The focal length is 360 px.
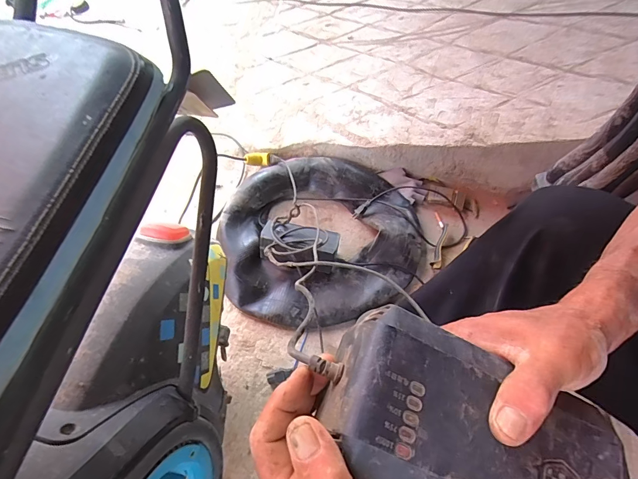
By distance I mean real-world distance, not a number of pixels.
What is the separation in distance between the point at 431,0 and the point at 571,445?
57.82 inches

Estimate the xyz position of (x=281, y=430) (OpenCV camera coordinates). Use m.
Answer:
(-0.021, 0.110, 0.208)

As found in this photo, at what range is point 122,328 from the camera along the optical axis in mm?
358

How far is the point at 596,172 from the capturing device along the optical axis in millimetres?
669

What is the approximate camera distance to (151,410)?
1.127 feet

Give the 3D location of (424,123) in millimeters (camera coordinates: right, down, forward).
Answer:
(287, -314, 980)

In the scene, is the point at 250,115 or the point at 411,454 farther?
the point at 250,115

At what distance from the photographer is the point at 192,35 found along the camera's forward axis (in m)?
1.339

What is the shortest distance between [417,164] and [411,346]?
861 millimetres

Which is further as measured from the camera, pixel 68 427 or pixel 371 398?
pixel 68 427

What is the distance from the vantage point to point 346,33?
1.284 meters

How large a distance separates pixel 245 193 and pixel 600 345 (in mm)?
793

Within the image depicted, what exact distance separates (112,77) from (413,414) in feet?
0.954

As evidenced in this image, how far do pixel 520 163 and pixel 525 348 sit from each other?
2.807ft

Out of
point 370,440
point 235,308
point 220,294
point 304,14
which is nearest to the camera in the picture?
point 370,440

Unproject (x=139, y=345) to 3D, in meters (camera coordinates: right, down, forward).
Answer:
(-0.183, 0.108, 0.367)

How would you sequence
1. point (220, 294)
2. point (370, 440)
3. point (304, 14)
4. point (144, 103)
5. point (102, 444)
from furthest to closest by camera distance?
point (304, 14)
point (220, 294)
point (102, 444)
point (144, 103)
point (370, 440)

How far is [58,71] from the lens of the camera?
245mm

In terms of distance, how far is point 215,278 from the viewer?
20.37 inches

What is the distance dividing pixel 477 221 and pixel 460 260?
0.487m

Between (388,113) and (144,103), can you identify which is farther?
(388,113)

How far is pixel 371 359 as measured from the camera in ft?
0.658

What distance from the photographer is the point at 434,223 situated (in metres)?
0.957
